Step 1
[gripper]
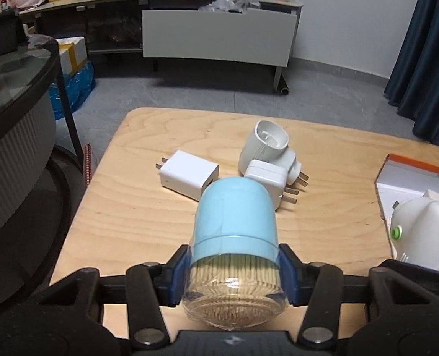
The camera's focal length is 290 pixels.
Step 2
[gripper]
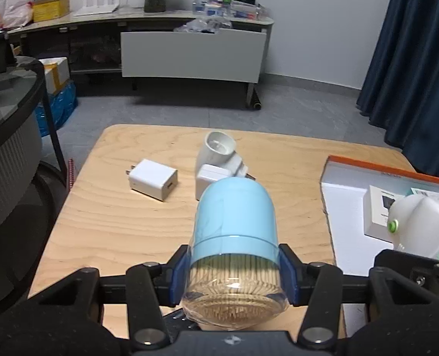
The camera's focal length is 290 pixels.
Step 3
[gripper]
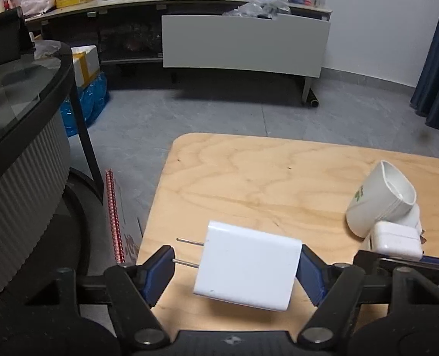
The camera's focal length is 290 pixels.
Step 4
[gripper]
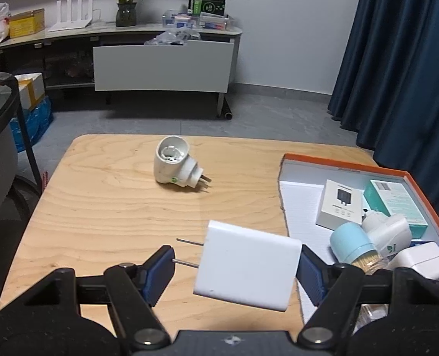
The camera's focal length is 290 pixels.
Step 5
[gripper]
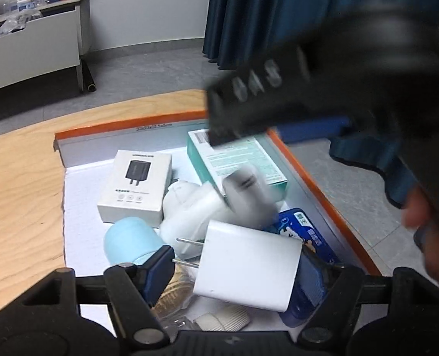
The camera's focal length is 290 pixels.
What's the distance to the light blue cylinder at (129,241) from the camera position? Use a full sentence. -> From the viewpoint of this photo, the light blue cylinder at (129,241) is 19.0 centimeters away.
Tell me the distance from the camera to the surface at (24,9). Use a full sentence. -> From the look of it, the surface at (24,9) is 80.3 centimeters from the camera.
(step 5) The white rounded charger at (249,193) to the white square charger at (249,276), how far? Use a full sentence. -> Between the white rounded charger at (249,193) and the white square charger at (249,276), the distance is 6.6 centimeters.
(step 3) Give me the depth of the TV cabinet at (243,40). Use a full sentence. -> The depth of the TV cabinet at (243,40) is 92.7 centimeters.
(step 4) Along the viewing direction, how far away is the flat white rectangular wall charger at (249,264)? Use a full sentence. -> Relative to the camera, the flat white rectangular wall charger at (249,264) sits at a depth of 13.3 centimeters.
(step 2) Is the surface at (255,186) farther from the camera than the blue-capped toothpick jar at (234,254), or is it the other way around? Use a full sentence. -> Of the surface at (255,186) and the blue-capped toothpick jar at (234,254), the more remote from the camera is the surface at (255,186).
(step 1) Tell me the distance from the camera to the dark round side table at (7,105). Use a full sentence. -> From where the picture was taken, the dark round side table at (7,105) is about 31.1 centimeters away.
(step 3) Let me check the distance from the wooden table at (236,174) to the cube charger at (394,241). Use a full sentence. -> Measured point to point, the wooden table at (236,174) and the cube charger at (394,241) are 15.8 centimeters apart.
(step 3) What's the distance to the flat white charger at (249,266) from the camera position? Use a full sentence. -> From the look of it, the flat white charger at (249,266) is 13.4 centimeters from the camera.
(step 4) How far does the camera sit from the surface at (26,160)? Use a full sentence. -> The distance between the lens and the surface at (26,160) is 99.1 centimeters.
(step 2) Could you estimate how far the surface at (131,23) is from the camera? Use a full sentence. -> From the lens, the surface at (131,23) is about 108.8 centimeters away.
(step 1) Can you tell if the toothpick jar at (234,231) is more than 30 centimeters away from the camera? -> no
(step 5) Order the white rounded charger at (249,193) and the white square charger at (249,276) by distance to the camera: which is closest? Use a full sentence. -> Between the white square charger at (249,276) and the white rounded charger at (249,193), the nearer to the camera turns out to be the white square charger.
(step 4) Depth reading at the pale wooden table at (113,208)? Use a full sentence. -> Relative to the camera, the pale wooden table at (113,208) sits at a depth of 34.7 centimeters.
